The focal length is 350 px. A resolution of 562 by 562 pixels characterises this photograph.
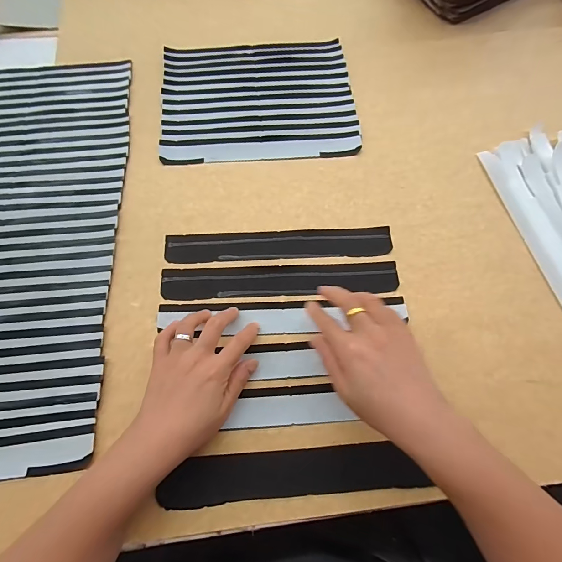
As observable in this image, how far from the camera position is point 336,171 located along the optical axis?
44.8cm

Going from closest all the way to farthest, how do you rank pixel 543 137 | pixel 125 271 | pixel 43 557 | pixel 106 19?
pixel 43 557, pixel 125 271, pixel 543 137, pixel 106 19

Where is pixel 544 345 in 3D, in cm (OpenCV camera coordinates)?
(27.4, 6.7, 36.5)

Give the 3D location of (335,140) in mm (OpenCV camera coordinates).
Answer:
(73, -187, 467)

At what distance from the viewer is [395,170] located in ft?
1.470

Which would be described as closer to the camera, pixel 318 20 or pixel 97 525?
pixel 97 525

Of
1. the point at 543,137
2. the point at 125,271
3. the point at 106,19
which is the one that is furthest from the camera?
the point at 106,19

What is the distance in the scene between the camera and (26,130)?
0.462 meters

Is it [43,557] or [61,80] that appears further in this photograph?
[61,80]

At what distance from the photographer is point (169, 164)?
444 millimetres

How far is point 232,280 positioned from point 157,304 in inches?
3.30

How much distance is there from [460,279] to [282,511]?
296 millimetres

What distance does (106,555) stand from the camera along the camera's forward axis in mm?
270

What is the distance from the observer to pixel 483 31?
54.7 cm

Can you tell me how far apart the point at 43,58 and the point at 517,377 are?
2.381ft

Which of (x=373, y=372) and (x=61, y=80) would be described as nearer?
(x=373, y=372)

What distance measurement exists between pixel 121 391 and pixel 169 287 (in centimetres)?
11.4

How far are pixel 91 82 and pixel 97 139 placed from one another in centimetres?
10.4

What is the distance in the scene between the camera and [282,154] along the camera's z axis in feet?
1.502

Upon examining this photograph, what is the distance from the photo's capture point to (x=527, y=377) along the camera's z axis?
0.351 meters

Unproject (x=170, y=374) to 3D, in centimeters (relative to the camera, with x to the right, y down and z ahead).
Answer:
(-9.7, 8.2, 30.7)

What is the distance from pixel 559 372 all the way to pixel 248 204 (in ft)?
1.245

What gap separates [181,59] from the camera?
506mm
